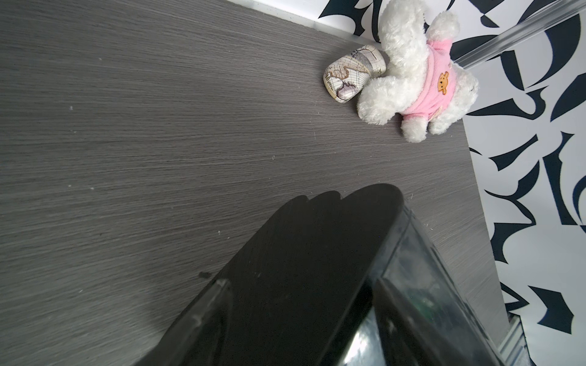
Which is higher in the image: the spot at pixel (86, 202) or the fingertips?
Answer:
the spot at pixel (86, 202)
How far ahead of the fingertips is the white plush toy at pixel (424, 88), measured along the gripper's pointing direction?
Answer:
13.7 inches
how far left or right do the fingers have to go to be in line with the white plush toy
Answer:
right: 9.2 inches
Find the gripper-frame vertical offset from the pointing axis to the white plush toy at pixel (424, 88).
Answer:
up: 2.1 inches
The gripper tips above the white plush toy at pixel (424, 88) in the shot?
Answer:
no
